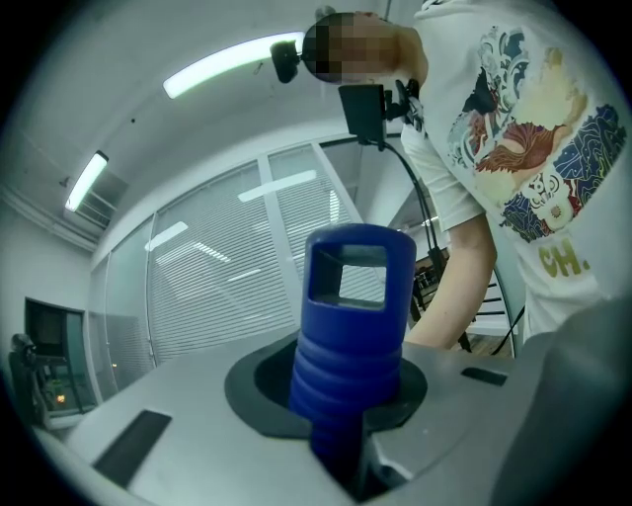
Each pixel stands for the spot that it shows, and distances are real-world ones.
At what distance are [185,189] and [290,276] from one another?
1.531 metres

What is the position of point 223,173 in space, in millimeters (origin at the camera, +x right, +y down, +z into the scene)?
(-931, -758, 1207)

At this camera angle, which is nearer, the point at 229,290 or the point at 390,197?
the point at 229,290

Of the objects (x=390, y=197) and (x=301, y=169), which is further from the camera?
(x=390, y=197)

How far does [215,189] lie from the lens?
1.172m

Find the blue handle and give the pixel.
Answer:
(350, 327)

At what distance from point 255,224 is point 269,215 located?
4.61 inches

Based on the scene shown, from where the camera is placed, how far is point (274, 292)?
2.755 ft

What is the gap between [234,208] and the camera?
1073 mm

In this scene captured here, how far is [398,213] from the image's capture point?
2.691m

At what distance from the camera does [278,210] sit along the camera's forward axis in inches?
40.20

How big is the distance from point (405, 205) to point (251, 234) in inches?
103.07

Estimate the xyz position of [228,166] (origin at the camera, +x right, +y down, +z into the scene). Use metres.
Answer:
(-0.904, -0.844, 1.232)

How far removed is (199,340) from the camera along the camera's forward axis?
0.748 m

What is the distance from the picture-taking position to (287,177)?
1135mm

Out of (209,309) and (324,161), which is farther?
(324,161)

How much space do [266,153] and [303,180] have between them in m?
0.560

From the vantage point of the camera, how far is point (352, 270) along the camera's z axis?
0.867 meters
